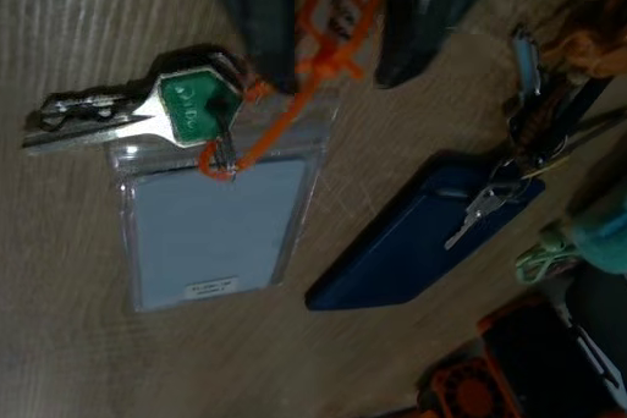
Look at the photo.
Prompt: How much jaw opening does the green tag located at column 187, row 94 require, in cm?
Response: Looks like 1.9 cm.

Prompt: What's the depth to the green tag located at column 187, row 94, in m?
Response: It's 0.127 m away.

